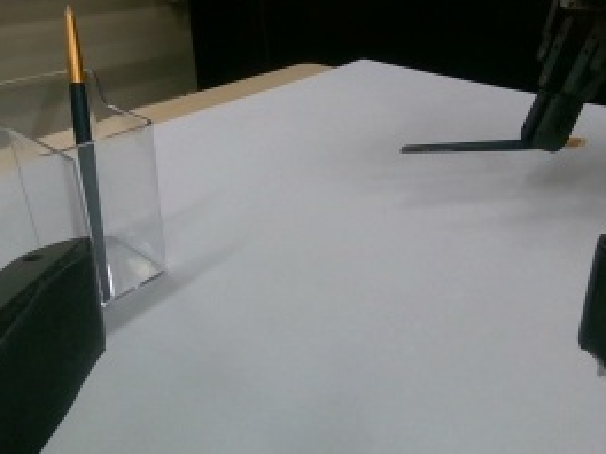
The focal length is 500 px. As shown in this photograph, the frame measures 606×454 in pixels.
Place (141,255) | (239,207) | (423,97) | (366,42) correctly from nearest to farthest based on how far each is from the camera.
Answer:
(141,255), (239,207), (423,97), (366,42)

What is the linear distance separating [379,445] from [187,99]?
1.672 feet

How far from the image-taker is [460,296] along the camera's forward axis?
270 millimetres

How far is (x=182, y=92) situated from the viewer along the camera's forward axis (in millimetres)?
2027

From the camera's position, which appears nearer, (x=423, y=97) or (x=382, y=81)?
(x=423, y=97)

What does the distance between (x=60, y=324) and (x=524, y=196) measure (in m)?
0.366

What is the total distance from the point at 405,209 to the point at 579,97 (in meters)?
0.141

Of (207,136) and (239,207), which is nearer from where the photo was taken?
(239,207)

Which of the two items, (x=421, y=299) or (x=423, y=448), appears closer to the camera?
(x=423, y=448)

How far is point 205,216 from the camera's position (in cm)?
32.9

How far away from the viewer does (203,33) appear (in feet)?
4.690

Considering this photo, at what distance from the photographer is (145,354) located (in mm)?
223

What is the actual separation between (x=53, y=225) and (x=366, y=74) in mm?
528

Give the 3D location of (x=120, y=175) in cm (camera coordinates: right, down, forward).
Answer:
(-8.4, -2.4, 22.6)

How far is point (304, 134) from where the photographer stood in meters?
0.465

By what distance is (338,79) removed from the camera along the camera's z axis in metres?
0.633

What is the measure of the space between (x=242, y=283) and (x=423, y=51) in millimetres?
1173

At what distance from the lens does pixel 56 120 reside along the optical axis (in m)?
0.253

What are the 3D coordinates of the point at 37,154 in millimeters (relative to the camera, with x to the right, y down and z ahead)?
(-105, -29, 193)

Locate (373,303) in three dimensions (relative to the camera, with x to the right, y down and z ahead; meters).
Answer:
(0.036, 0.040, 0.262)

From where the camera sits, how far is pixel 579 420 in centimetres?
20.6

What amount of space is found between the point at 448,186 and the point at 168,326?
0.791ft

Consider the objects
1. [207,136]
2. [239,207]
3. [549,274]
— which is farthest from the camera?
[207,136]
